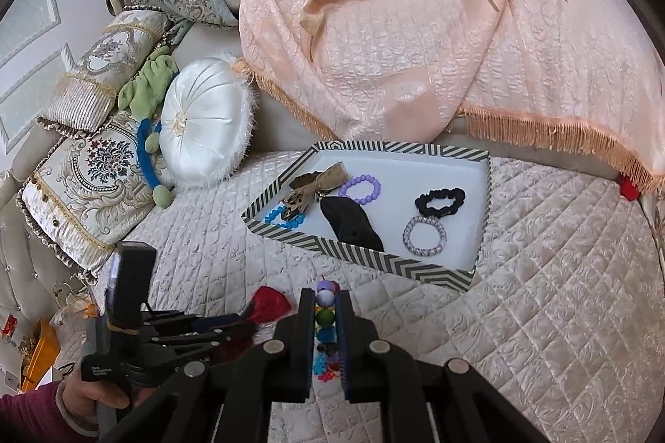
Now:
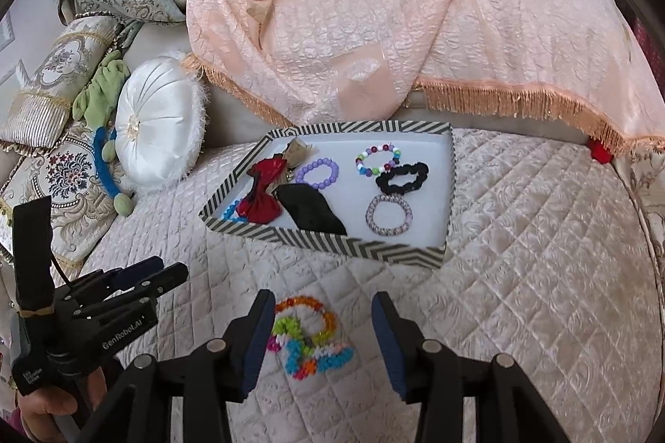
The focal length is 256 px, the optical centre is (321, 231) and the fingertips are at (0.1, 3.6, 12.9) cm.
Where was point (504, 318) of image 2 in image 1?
[520, 343]
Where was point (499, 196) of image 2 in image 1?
[529, 226]
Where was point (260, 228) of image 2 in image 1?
[302, 236]
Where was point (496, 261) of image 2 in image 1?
[520, 289]
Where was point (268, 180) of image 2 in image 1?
[312, 190]
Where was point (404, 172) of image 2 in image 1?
[442, 196]
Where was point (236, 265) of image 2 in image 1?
[274, 267]
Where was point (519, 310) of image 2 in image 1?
[535, 338]
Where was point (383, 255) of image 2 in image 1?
[416, 274]
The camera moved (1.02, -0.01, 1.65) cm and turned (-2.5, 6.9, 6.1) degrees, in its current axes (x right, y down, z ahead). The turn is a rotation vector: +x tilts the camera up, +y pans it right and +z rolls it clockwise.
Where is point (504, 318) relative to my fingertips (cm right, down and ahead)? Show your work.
In image 1: (520, 343)
Lens distortion: too large to triangulate
Estimated depth ≈ 17.1 cm
Right of the camera ≈ 15.9 cm
Down from the camera ≈ 7.6 cm
From the fingertips = (right, down, depth) - fingertips = (15.9, 7.6, 17.1) - (0.1, 3.6, 12.9) = (15.8, 4.0, 4.2) cm
If I closed now, would that point be between the fingertips? no
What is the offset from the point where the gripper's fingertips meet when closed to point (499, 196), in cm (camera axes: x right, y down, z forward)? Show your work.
In image 1: (529, 226)
Lens distortion: too large to triangulate
Estimated depth ≈ 25.4 cm
Right of the camera ≈ 21.7 cm
Down from the camera ≈ -4.2 cm
From the fingertips = (right, down, depth) - fingertips = (21.7, -4.2, 25.4) - (0.1, 3.6, 12.9) = (21.6, -7.8, 12.5) cm
If I closed now, would that point be between the fingertips? no
